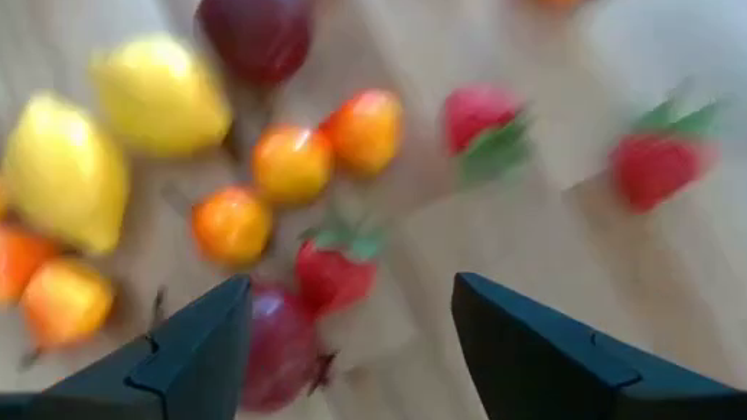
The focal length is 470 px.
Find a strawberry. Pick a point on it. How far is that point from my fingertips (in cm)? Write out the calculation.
Where the fingertips would meet: pixel (363, 290), depth ≈ 10.9 cm
Strawberry: pixel (664, 153), depth ≈ 18.3 cm
Forward = object depth - fingertip depth = 18.3 - 10.9 = 7.4 cm
Right of the fingertips ≈ 12.6 cm
Down from the fingertips ≈ -4.1 cm
Total distance = √(forward² + right² + down²) = √(7.4² + 12.6² + (-4.1)²) = 15.2 cm
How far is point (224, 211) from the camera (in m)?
0.175
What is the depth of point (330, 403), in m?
0.191
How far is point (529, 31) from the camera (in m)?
0.216
